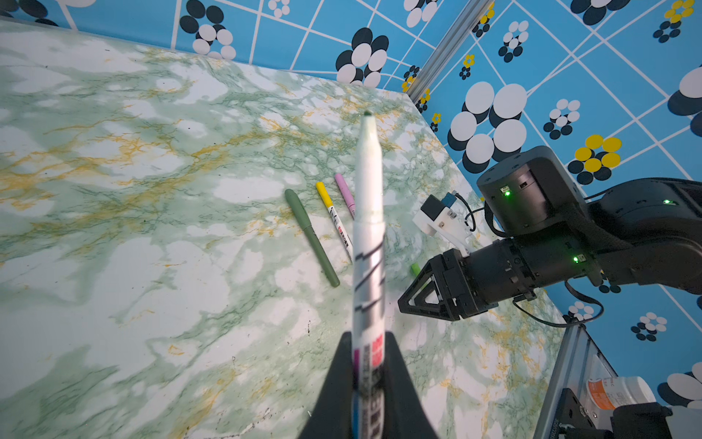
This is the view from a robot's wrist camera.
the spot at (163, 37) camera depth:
0.380 meters
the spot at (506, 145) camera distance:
0.648 meters
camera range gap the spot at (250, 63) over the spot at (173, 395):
0.283 meters
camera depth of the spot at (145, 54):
0.339 meters
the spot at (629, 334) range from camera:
0.531 meters
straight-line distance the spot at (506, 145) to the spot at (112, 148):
0.751 meters
